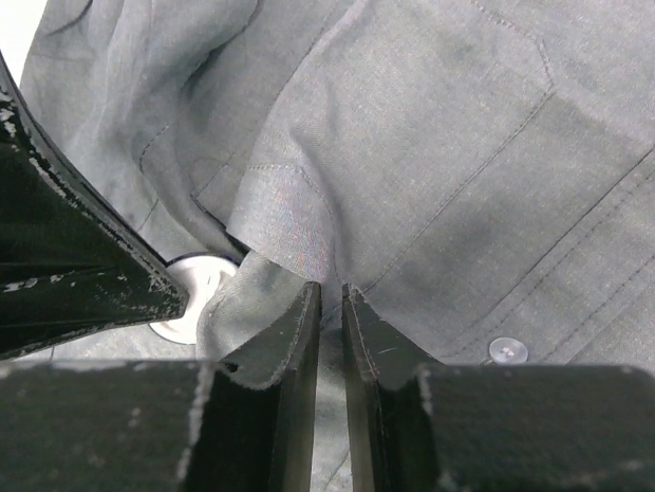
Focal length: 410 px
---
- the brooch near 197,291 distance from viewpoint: 17 cm
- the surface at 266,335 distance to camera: 10 cm
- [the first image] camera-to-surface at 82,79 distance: 23 cm
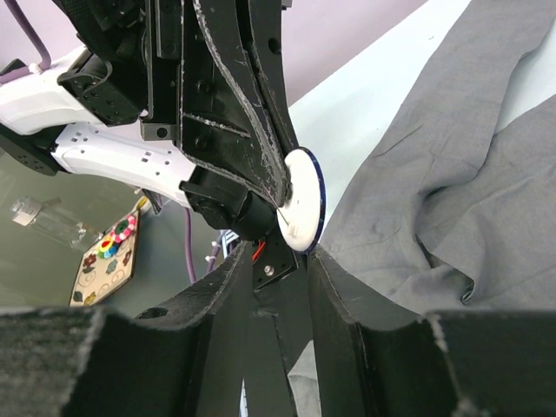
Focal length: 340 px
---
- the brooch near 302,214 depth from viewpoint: 13 cm
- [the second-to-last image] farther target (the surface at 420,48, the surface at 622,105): the surface at 420,48
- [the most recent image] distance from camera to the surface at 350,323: 6 cm
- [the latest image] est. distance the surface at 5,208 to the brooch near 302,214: 94 cm
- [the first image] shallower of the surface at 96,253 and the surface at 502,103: the surface at 96,253
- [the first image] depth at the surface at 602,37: 15 cm
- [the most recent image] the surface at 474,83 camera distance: 44 cm
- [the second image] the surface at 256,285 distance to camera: 47 cm
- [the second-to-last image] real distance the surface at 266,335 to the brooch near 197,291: 8 cm
